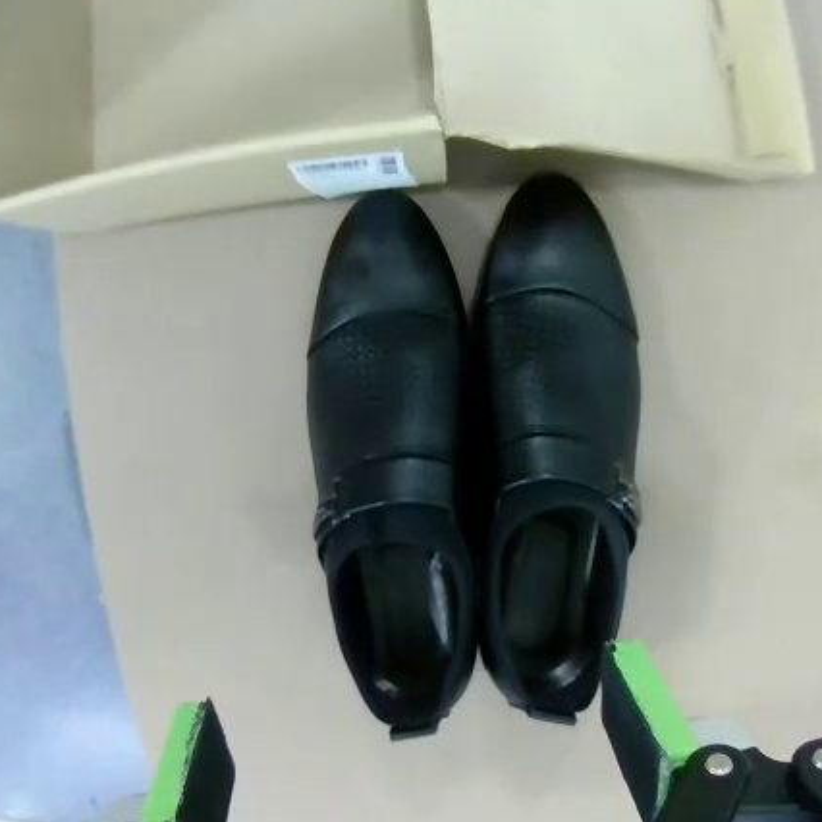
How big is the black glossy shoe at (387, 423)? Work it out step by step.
Physical size: about 27.5 cm
Edge pixels: (379, 194), (400, 735)
Size in the image = sqrt((400 - 379)^2 + (735 - 194)^2) = 541 px
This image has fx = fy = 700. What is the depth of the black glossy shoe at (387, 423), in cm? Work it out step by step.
Distance = focal length * physical size / size in the image = 700 * 27.5 / 541 = 35.6 cm
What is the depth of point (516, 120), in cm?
33.7
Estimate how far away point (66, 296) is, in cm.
39.3
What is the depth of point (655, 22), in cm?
31.7
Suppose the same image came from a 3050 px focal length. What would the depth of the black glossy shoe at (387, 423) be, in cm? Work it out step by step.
Distance = focal length * physical size / size in the image = 3050 * 27.5 / 541 = 155.0 cm
